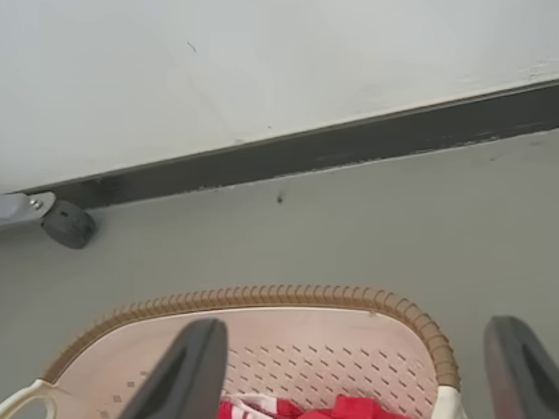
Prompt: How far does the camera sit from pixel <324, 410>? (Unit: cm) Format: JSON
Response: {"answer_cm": 44.5}

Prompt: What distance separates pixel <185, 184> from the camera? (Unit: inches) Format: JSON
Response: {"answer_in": 31.3}

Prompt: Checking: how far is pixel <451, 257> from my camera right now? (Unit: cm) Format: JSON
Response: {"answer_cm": 51.8}

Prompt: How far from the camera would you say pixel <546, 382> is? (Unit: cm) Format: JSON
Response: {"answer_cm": 9.0}

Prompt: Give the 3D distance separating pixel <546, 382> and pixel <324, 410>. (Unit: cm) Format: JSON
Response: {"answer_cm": 37.4}

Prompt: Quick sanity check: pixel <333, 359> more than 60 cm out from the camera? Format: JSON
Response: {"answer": false}

